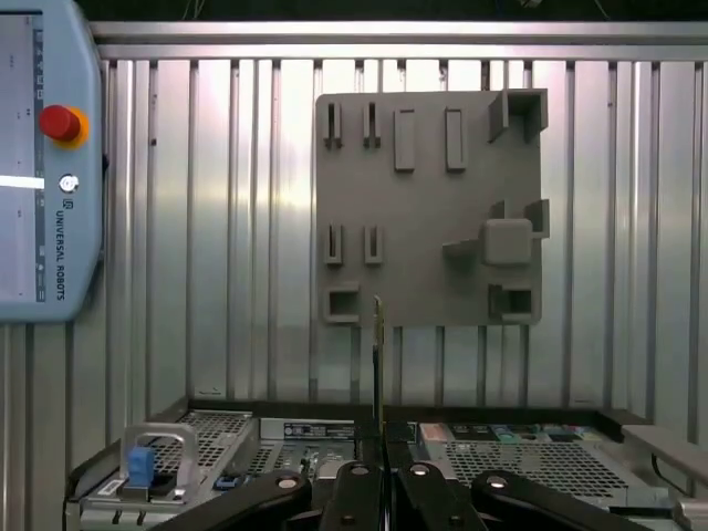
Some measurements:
Prompt: Depth reading at the spot at pixel <153, 479>? A rough figure will do.
Response: Relative to the camera, the spot at pixel <153, 479> sits at a depth of 11in.

Prompt: Depth estimate for the spot at pixel <403, 153>, please. A rough figure will do.
Response: The picture puts the spot at pixel <403, 153> at a depth of 16in.

Prompt: Depth reading at the spot at pixel <527, 435>? A rough figure will do.
Response: The camera depth at the spot at pixel <527, 435> is 14in.

Prompt: In this picture, how far from the camera is the spot at pixel <496, 285>? A rough figure will do.
Response: The depth of the spot at pixel <496, 285> is 15in.

Prompt: distance the spot at pixel <527, 435> and the spot at pixel <496, 285>
A rough figure will do.
Response: Measured in 3D, the distance from the spot at pixel <527, 435> to the spot at pixel <496, 285> is 5in.

Prompt: Range to the spot at pixel <164, 291>? A rough figure will do.
Response: Relative to the camera, the spot at pixel <164, 291> sits at a depth of 17in.

